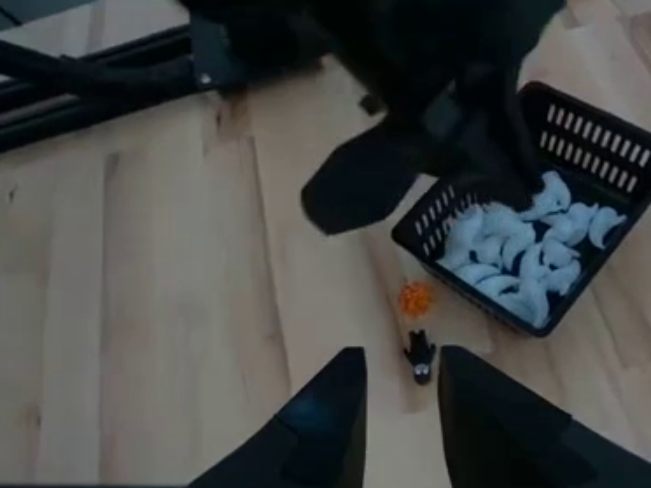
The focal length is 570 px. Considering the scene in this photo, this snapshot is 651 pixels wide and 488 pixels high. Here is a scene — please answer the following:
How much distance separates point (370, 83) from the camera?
28.1cm

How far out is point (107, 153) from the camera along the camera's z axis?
52.3 centimetres

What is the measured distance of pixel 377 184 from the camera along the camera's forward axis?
252 mm

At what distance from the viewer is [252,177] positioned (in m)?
0.471

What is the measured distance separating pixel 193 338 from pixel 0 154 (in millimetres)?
298

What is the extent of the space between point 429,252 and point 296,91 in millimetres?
208

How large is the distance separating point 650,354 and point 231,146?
1.155ft

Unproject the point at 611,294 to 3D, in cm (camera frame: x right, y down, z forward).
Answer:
(18.5, 3.3, 35.8)

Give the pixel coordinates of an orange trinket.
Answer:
[408, 296]

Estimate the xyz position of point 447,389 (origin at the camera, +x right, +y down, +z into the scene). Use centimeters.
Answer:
(2.1, 2.5, 9.8)

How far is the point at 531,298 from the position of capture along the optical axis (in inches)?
14.02

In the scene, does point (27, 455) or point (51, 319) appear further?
point (51, 319)

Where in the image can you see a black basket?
(543, 217)

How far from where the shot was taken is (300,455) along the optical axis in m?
0.064

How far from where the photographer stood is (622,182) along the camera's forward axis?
0.381m

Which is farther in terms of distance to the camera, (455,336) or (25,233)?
(25,233)

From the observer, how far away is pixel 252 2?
476 millimetres

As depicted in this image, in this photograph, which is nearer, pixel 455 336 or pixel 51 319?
pixel 455 336

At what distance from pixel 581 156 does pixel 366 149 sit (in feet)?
0.699
